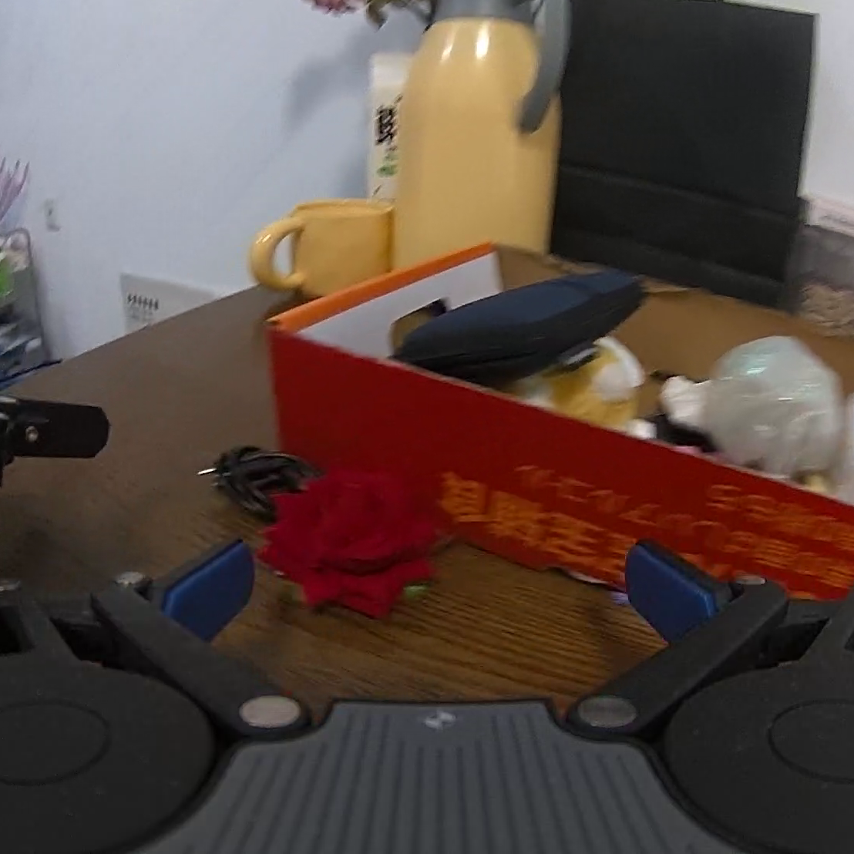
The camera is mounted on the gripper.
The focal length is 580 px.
farther from camera: the navy case at 517,323 or the red rose at 356,542? Reply in plain English. -> The navy case, I'd say.
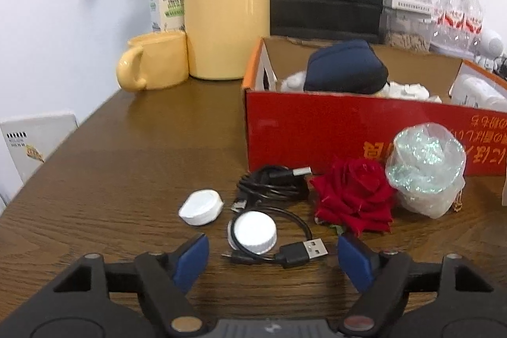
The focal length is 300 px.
farther from camera: the dark blue pouch at 346,68 or the black USB plug at 307,251? Reply in plain English. -> The dark blue pouch, I'd say.
